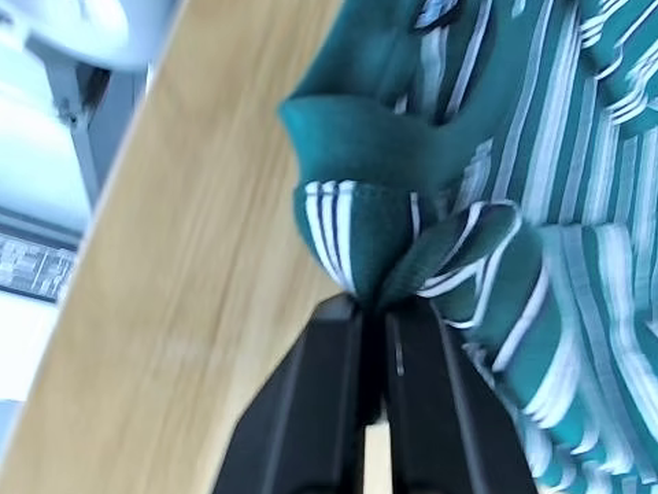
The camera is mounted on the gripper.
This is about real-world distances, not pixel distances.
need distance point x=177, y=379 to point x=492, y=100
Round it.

17 centimeters

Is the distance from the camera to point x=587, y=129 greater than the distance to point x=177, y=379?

yes

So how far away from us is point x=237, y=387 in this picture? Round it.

15 centimeters

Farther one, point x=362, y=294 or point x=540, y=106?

point x=540, y=106

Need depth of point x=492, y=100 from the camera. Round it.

19 centimeters

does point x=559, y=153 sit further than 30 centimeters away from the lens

no

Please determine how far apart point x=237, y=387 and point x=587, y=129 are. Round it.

21 centimeters

